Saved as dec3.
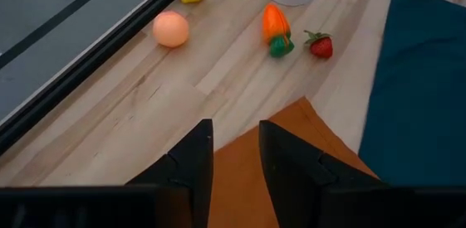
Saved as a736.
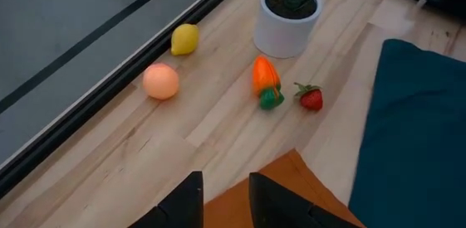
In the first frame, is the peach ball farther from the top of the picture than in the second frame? no
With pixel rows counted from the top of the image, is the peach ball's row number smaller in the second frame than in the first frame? no
